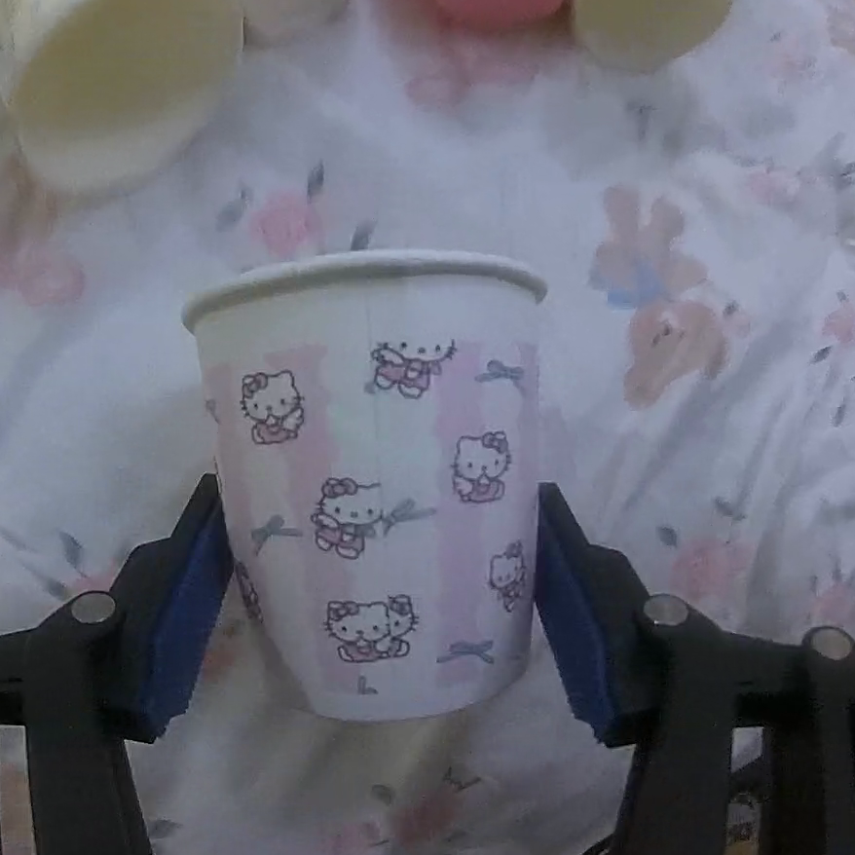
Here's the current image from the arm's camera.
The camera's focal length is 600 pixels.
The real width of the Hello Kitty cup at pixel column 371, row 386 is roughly 51 millimetres.
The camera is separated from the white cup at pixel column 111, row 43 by 126 millimetres.
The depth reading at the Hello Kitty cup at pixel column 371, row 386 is 82 millimetres.
